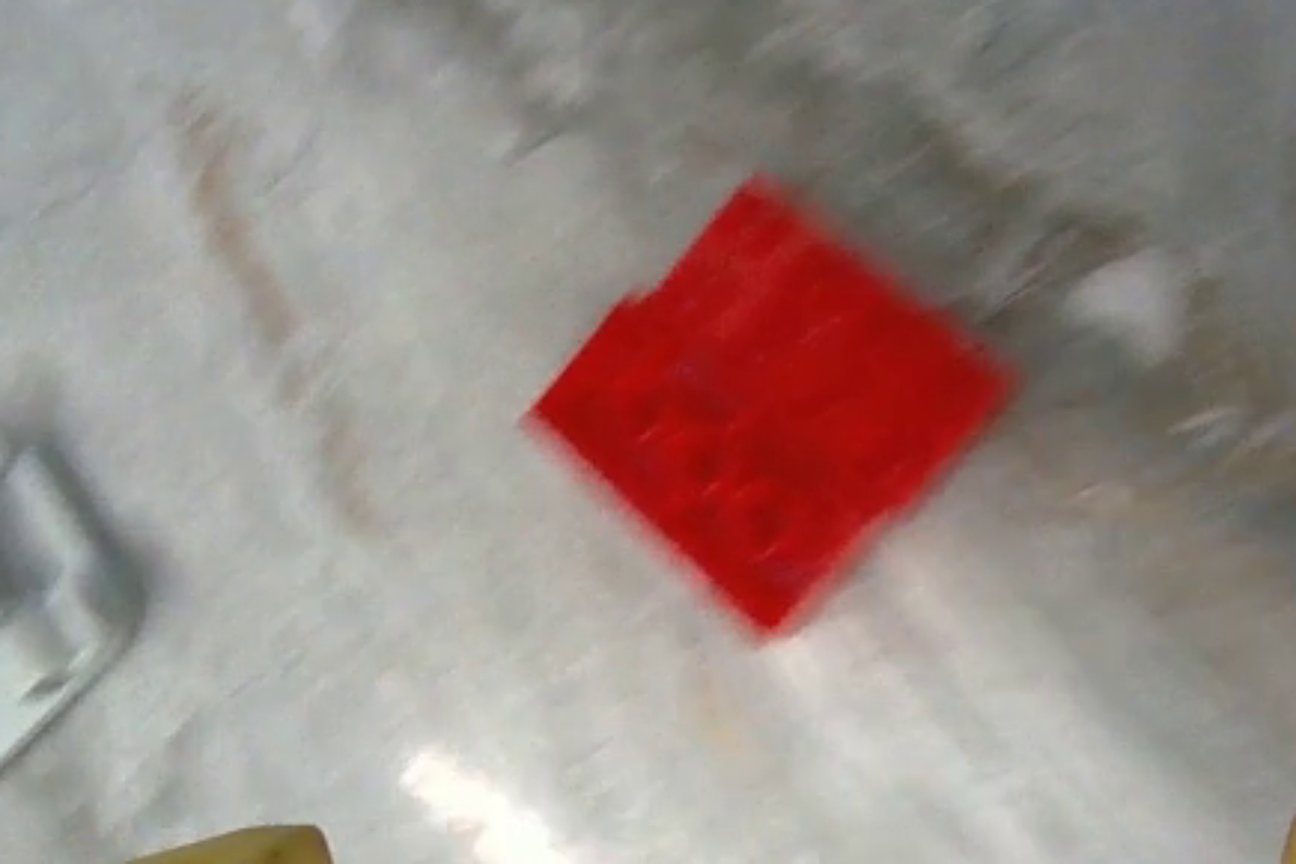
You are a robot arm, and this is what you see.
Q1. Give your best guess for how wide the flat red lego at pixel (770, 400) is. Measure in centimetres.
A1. 6.3 cm

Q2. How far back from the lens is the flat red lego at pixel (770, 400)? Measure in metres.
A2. 0.212 m

